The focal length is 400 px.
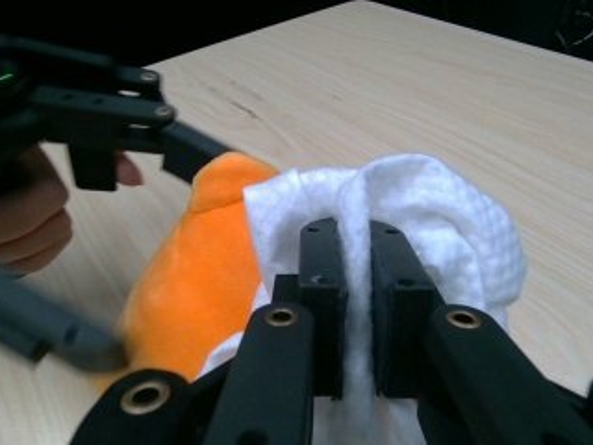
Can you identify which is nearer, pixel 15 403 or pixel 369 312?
pixel 369 312

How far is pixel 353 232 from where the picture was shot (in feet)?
0.306

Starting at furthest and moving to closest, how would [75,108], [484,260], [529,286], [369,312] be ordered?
[529,286]
[75,108]
[484,260]
[369,312]

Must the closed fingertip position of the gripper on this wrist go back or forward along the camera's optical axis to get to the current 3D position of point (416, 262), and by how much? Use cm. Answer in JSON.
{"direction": "back", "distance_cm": 3.2}

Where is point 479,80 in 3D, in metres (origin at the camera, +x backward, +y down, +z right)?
(-0.414, -0.148, 0.191)

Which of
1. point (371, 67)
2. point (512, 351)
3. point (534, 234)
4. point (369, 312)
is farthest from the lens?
point (371, 67)

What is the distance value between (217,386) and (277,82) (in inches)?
16.45

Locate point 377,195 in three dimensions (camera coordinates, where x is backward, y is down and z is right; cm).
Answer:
(-11.1, -0.7, 2.2)

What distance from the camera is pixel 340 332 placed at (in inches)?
2.96

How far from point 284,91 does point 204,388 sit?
0.396 m

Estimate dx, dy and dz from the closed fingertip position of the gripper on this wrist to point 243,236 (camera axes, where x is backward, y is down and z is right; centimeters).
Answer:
(-2.0, -0.2, -2.9)

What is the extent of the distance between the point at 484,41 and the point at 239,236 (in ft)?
1.615

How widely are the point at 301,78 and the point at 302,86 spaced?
1.8 cm

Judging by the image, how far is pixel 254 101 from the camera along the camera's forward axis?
412 mm

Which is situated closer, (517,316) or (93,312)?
(517,316)

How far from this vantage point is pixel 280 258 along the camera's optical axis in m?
0.110

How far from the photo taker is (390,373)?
75mm

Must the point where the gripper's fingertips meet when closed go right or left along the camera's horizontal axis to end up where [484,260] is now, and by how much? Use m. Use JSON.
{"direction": "right", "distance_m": 0.038}

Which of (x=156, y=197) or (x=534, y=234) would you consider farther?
(x=156, y=197)

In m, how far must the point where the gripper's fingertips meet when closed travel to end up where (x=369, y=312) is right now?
0.030

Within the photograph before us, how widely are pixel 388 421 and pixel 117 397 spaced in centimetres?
5.1

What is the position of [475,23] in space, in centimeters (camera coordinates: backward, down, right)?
(-148.6, -74.9, 67.2)

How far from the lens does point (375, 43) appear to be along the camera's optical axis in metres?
0.507

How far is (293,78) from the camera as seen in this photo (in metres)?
0.444

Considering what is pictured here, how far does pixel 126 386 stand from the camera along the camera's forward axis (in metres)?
0.057

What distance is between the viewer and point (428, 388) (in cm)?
6.9

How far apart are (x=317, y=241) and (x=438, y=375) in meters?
0.037
